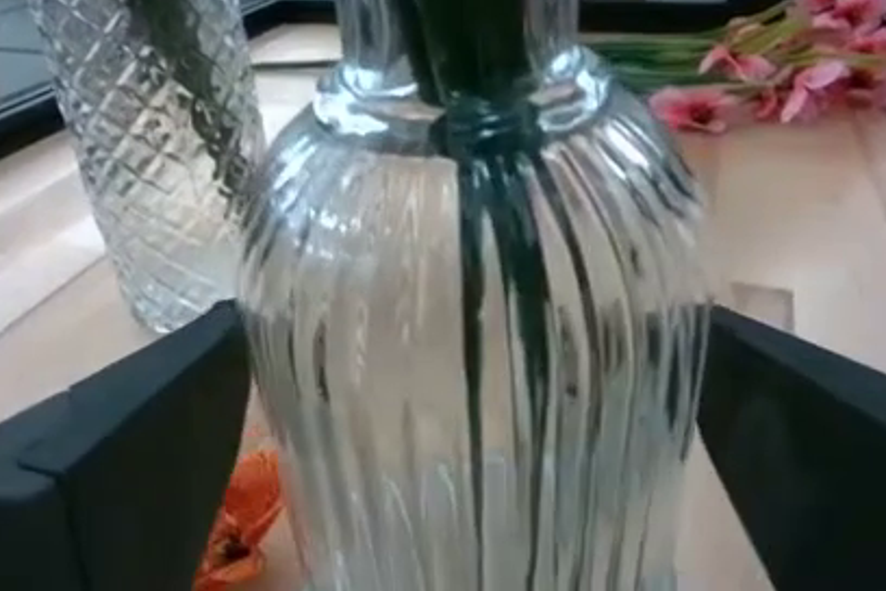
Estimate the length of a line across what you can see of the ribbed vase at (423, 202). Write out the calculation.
Actual span ~ 5.4 cm
Opposite edges: (250, 202), (695, 202)
Apparent span = 695 - 250 = 445 px
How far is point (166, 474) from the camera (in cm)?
7.6
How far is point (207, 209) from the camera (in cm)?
20.3
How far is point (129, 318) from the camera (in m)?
0.226
